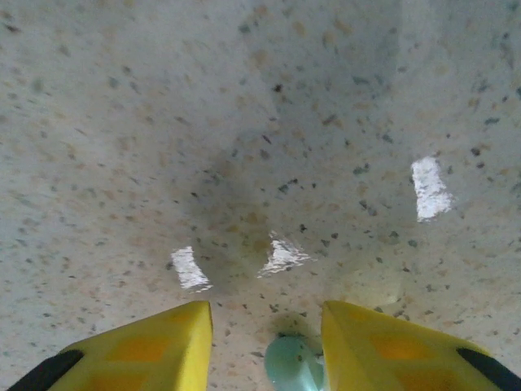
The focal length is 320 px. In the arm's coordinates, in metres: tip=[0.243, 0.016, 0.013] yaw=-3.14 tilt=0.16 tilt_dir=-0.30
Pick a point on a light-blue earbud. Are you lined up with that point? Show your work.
Light-blue earbud: at (291, 365)
Where the gripper would land: (268, 307)
Gap right in the image ≈ 0.008 m
Gap up in the image ≈ -0.012 m
Image right, in the arm's axes = (cos(yaw), sin(yaw)) = (cos(-3.14), sin(-3.14)) = (-1.000, -0.002)
Image up, in the arm's axes = (-sin(yaw), cos(yaw)) = (0.002, -1.000)
Move = gap right · image right + gap up · image up = 0.008 · (-1.000, -0.002) + (-0.012) · (0.002, -1.000) = (-0.008, 0.012) m
Target = tip + move = (0.243, 0.016) + (-0.008, 0.012) = (0.235, 0.028) m
Distance to move = √((-0.008)² + 0.012²) = 0.014 m
Lined up (within 0.02 m)? 0.014 < 0.02, so yes
